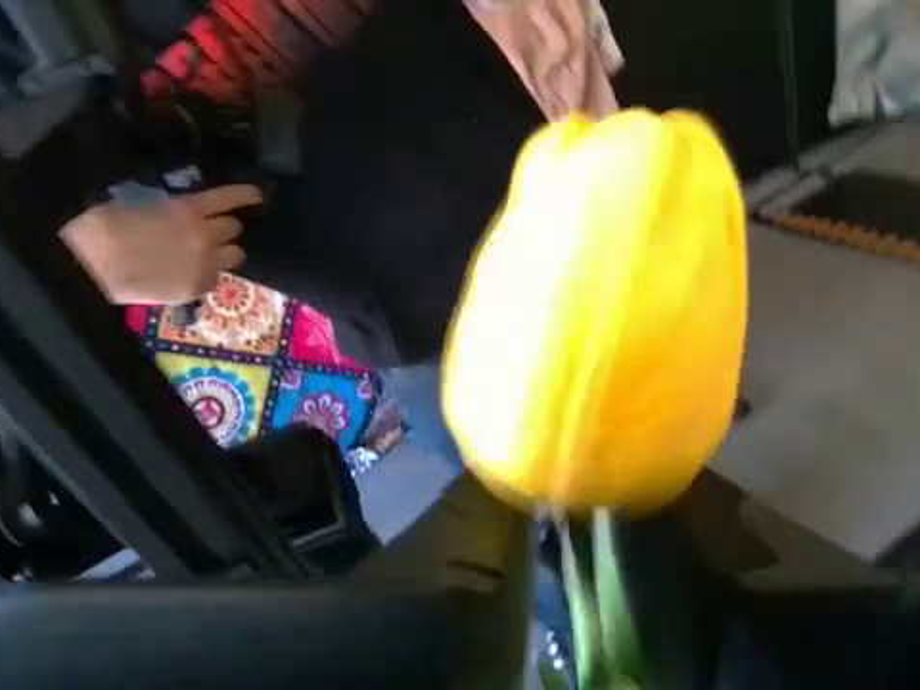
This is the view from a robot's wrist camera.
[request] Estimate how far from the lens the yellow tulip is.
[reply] Looks like 71 mm.
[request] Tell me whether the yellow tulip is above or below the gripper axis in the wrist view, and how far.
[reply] That's 32 mm up, gripper frame.
